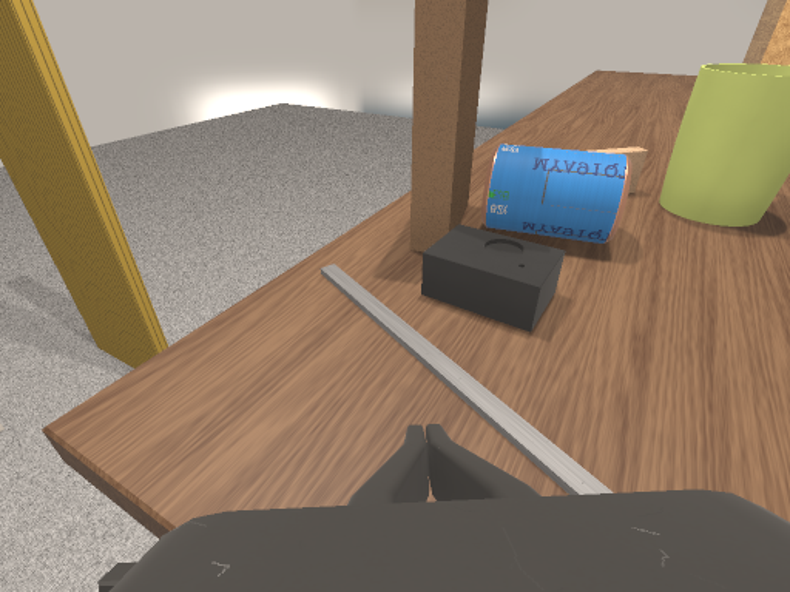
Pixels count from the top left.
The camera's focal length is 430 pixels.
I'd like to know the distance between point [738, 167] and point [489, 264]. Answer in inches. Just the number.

11

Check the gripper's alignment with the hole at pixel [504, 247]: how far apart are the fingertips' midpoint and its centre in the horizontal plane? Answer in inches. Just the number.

7

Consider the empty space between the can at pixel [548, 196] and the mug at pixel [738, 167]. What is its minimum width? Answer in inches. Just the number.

3

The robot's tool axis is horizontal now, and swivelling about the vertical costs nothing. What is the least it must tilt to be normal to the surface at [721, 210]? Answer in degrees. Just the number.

5

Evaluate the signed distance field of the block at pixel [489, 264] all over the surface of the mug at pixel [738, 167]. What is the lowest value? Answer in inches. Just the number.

8

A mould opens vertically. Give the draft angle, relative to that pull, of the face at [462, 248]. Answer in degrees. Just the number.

90

